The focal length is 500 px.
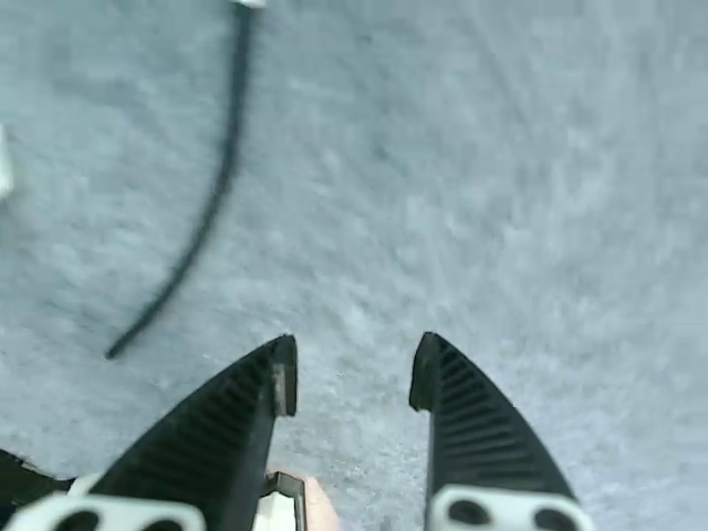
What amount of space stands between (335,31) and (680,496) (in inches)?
9.14

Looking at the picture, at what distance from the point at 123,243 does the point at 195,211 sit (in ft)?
0.091

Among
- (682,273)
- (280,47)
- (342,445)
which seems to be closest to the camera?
(280,47)

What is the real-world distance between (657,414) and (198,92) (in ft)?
0.644

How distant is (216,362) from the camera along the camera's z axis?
18.5 cm

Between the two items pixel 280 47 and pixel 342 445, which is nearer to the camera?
pixel 280 47

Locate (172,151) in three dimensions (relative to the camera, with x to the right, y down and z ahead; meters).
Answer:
(-0.050, -0.031, 0.144)

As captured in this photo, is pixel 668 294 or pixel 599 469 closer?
pixel 668 294

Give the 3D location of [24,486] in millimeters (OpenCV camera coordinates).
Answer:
(-137, 96, 213)

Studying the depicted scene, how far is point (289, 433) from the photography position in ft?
0.662

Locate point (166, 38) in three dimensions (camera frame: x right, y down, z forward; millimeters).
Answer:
(-47, -58, 132)

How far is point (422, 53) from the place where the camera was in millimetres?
132

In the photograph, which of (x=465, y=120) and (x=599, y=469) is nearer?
(x=465, y=120)

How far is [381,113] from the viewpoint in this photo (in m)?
0.138

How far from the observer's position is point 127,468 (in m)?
0.082

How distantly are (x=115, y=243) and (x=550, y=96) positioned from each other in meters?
0.137

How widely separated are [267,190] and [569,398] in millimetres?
132

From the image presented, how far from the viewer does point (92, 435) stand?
205 mm

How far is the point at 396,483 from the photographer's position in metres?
0.214

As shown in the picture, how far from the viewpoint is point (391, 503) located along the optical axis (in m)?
0.221

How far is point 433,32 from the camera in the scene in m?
0.130

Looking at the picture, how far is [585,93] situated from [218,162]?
0.339 ft

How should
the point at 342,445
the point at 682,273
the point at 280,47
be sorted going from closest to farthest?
the point at 280,47, the point at 682,273, the point at 342,445
